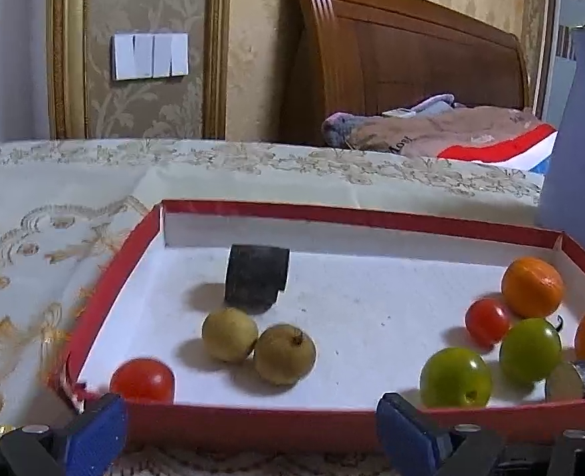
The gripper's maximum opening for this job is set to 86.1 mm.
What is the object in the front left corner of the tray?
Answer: A small red tomato
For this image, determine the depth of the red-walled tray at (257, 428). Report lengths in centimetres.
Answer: 17.4 centimetres
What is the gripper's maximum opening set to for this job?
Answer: 86.1 mm
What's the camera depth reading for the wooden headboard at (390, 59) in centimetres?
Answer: 142.9 centimetres
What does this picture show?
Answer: It shows a red-edged white tray of small round fruits and a black object on a cloth-covered table, with a bed in the background.
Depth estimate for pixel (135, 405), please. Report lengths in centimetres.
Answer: 16.6 centimetres
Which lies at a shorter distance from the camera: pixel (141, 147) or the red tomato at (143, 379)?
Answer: the red tomato at (143, 379)
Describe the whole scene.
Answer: A shallow white tray with red edges sits on a cream embroidered cloth, holding small round fruits in red, green, orange and tan, along with a black cylindrical object. Dark gripper fingers show at the bottom of the picture. Behind the table are a wooden headboard, some bedding and a patterned wall with a white panel.
